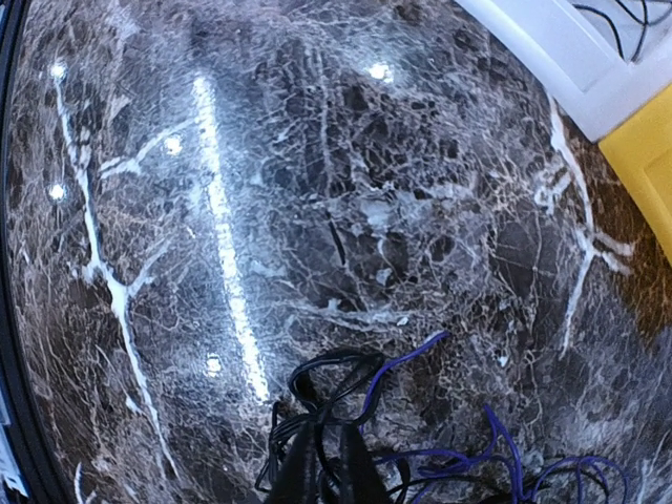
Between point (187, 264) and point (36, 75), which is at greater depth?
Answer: point (36, 75)
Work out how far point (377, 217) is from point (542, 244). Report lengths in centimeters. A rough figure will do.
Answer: 7
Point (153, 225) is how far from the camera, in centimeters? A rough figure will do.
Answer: 16
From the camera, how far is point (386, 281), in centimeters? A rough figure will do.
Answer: 14
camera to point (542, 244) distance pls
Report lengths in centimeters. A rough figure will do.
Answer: 12
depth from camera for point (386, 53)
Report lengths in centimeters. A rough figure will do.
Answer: 14
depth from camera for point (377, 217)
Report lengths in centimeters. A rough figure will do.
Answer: 14
